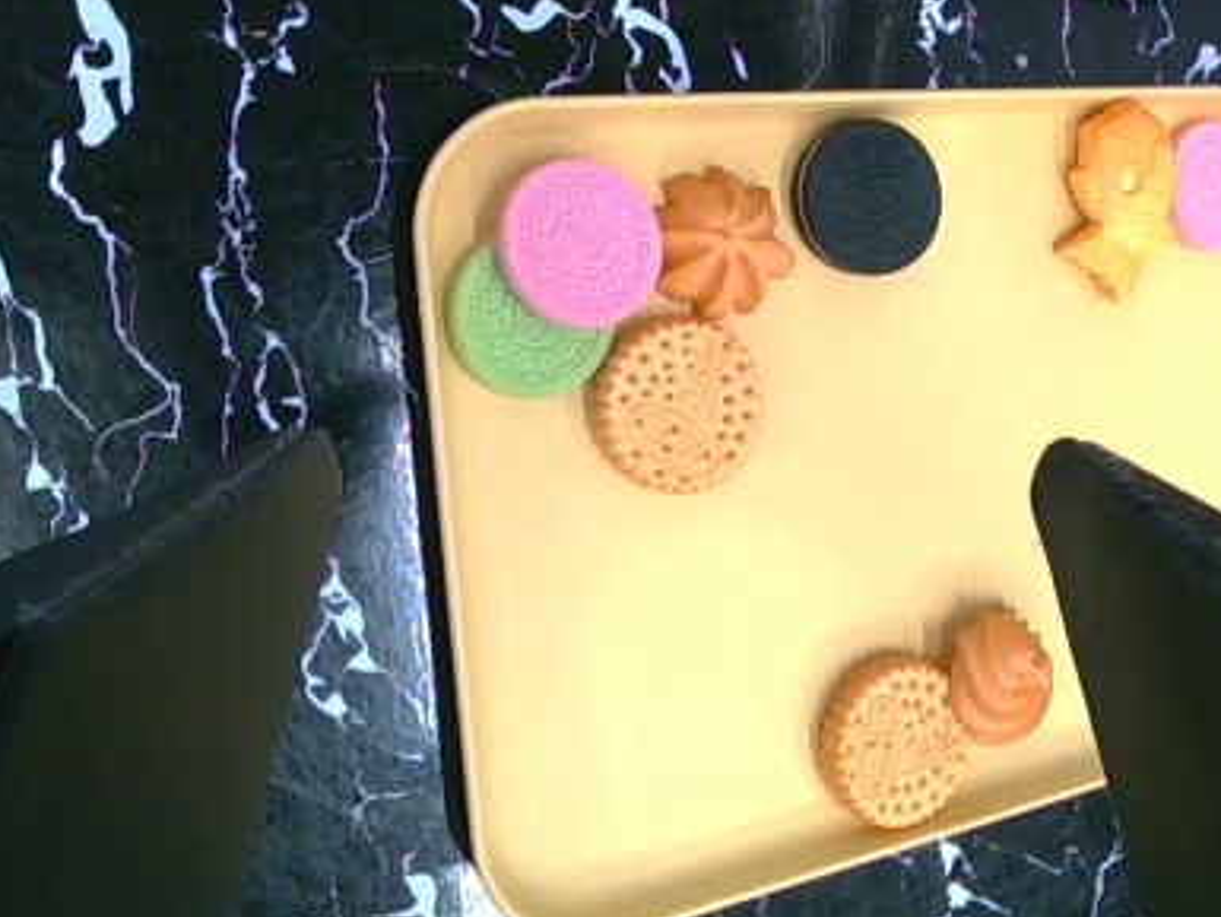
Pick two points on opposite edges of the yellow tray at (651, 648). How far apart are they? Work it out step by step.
Real size ≈ 22.1 cm
Edge pixels: (844, 94), (908, 847)
Apparent size = √((908 − 844)² + (847 − 94)²) = 756 px
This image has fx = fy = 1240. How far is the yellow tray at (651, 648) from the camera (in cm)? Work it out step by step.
Distance = focal length × real size ÷ apparent size = 1240 × 22.1 ÷ 756 = 36.2 cm
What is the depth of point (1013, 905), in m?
0.391
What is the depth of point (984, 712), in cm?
36.1
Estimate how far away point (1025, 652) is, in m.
0.371
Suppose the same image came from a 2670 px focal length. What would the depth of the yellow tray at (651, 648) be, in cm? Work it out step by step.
Distance = focal length × real size ÷ apparent size = 2670 × 22.1 ÷ 756 = 78.1 cm
